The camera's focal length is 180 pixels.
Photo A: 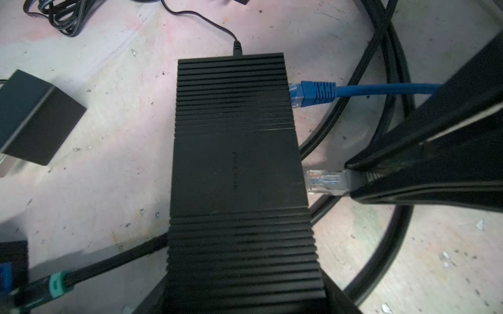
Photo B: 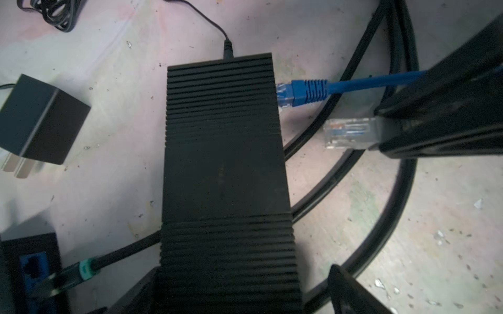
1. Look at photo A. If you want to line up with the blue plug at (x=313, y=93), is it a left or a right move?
right
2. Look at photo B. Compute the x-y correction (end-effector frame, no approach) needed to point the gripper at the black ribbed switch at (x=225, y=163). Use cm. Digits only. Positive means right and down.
-0.9, -4.9
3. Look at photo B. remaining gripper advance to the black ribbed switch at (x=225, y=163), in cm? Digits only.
2.4
